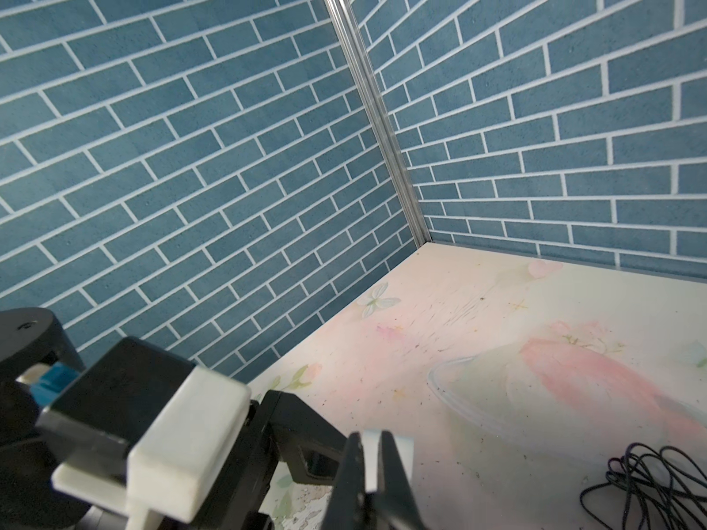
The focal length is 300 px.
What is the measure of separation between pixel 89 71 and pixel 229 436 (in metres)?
0.63

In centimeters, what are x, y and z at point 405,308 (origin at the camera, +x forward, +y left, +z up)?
(57.0, -10.3, -8.1)

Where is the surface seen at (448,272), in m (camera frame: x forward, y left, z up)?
(0.608, -0.198, -0.016)

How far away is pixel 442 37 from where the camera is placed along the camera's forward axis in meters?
0.50

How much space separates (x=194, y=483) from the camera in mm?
80

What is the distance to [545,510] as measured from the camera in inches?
9.38

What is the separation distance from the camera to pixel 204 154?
57.4 centimetres

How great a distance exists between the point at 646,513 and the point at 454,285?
0.38m

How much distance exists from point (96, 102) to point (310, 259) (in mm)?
430

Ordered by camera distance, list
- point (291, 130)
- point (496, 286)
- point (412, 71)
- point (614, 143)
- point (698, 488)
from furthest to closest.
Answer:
point (291, 130) > point (412, 71) > point (496, 286) > point (614, 143) > point (698, 488)

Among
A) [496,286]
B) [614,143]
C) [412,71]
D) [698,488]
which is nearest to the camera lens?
[698,488]

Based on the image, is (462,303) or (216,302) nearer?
(462,303)

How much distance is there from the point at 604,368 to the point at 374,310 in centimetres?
38.4

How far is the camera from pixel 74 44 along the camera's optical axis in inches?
18.86

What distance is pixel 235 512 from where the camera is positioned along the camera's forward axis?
0.442 ft

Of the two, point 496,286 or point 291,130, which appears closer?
point 496,286

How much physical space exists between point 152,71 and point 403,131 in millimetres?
481

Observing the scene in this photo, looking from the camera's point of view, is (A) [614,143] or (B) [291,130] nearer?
(A) [614,143]

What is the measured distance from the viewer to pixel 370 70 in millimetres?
672

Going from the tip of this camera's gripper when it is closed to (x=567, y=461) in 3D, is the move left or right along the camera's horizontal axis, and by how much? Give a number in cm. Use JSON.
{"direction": "right", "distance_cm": 19.3}

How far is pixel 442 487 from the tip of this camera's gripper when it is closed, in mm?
265

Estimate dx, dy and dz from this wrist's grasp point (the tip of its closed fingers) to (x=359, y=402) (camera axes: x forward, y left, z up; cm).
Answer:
(33.8, -0.7, -13.5)

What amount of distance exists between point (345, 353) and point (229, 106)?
0.48 metres

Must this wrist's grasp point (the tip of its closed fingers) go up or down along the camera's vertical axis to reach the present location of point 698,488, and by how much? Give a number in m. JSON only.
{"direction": "down", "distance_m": 0.104}

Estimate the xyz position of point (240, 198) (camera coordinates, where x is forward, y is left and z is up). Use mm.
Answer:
(612, 223, 123)

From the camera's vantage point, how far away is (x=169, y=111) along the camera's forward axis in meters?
0.54

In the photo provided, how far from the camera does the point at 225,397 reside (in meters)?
0.10
